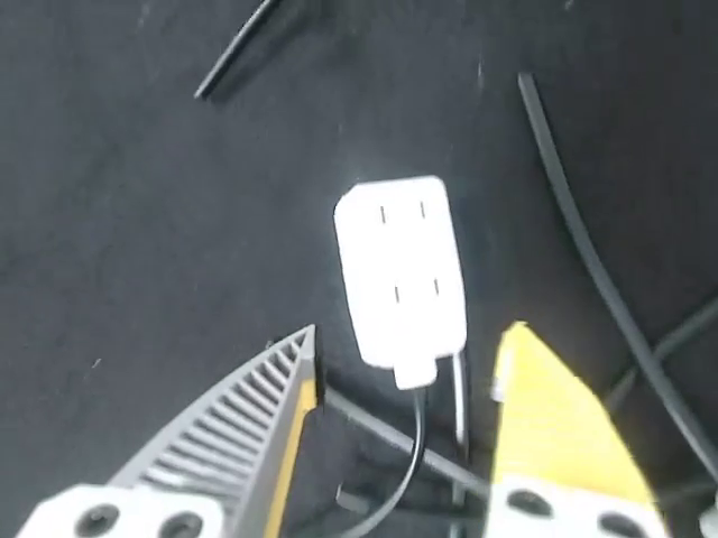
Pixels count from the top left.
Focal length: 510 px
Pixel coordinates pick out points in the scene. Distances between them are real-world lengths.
distance from the point at column 519, row 109 to the point at column 625, row 43 is roughly 34 millimetres
The estimated depth of the point at column 618, row 239 from the camera is 150 millimetres.
The point at column 625, row 43 appears at a camera distance of 148 millimetres.
